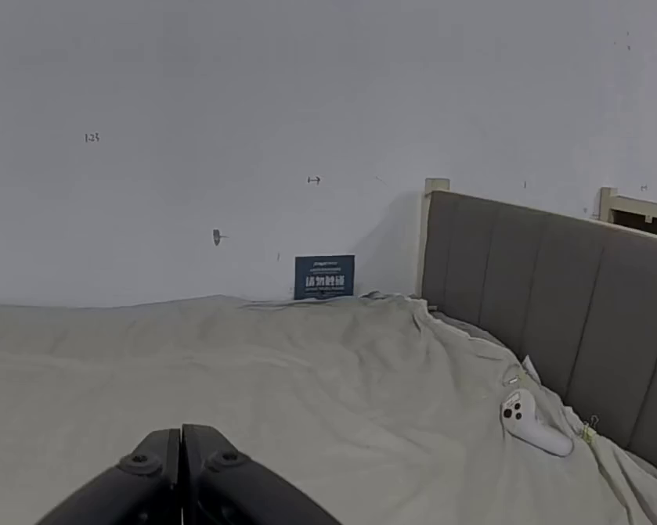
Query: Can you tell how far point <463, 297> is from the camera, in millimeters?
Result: roughly 1026mm
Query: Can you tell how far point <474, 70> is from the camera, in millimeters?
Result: roughly 1296mm
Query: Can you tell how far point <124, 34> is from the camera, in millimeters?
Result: roughly 987mm
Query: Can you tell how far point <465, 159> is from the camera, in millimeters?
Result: roughly 1346mm
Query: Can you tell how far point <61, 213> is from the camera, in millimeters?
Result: roughly 1043mm
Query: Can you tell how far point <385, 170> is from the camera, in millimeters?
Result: roughly 1281mm
